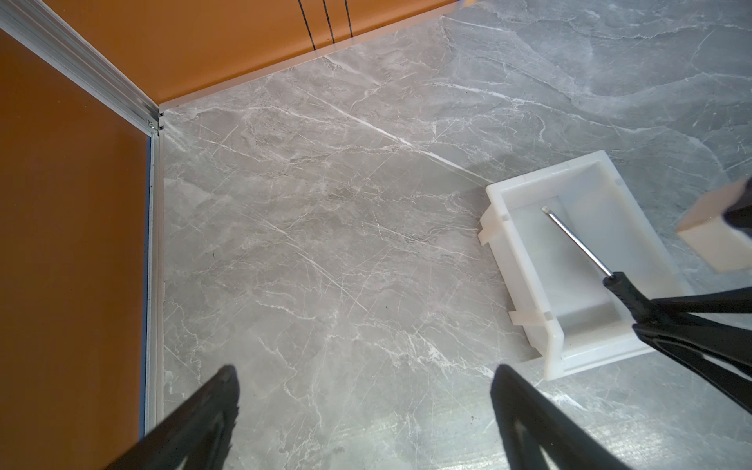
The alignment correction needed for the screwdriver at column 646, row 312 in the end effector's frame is 20.4 centimetres to the right and 5.0 centimetres down.
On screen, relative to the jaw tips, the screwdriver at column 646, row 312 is higher.
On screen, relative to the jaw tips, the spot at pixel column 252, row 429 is lower.
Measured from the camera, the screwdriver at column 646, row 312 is 19.4 centimetres away.
